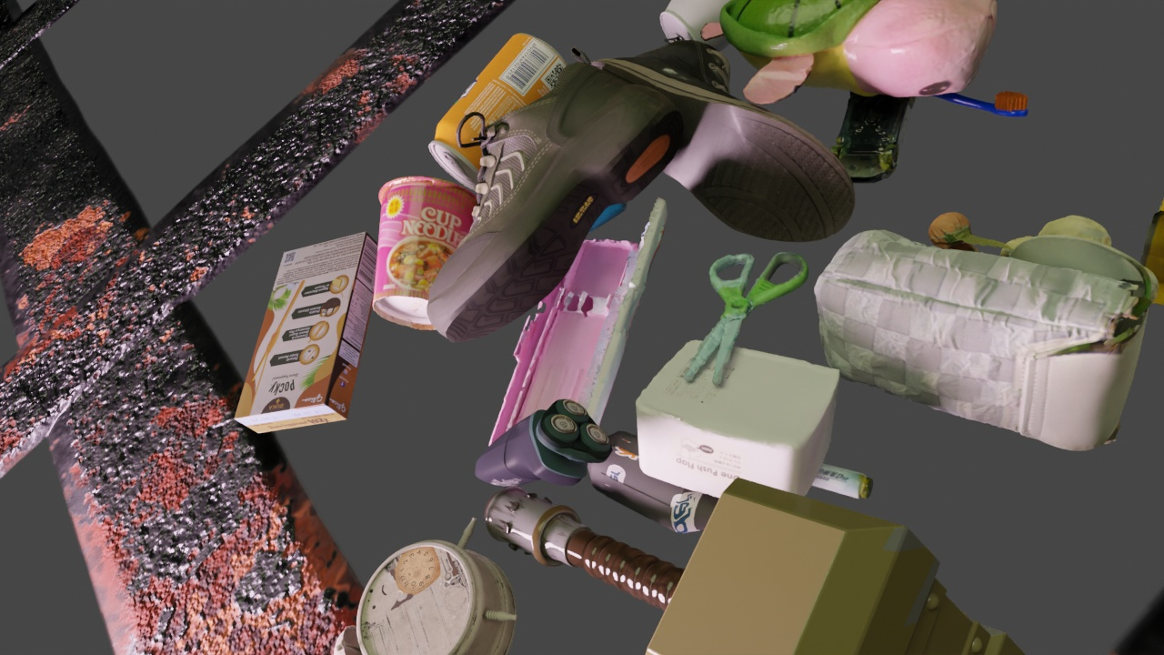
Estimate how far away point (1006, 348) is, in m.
0.438
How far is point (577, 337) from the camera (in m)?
0.587
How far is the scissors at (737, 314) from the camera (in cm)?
56.7
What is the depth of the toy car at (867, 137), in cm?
63.7
